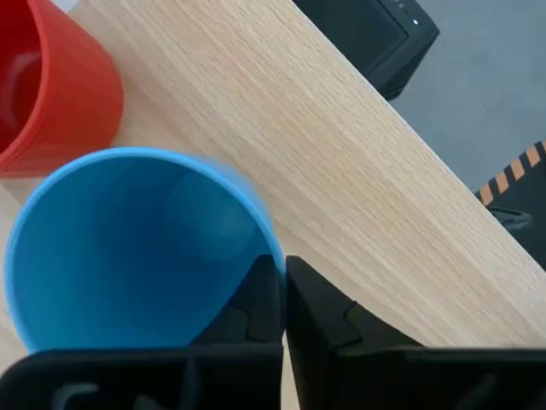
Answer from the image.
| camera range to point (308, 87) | 0.22 m |
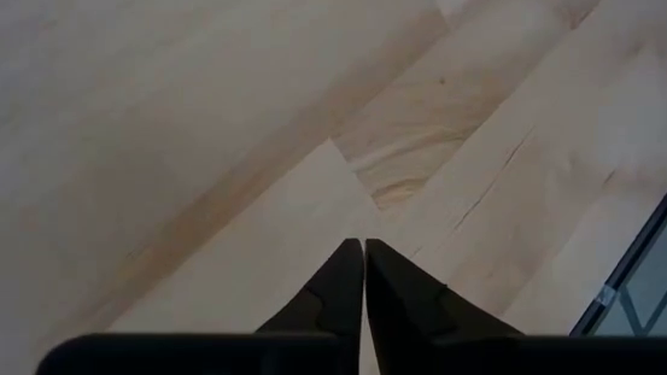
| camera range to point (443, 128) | 0.19 m |
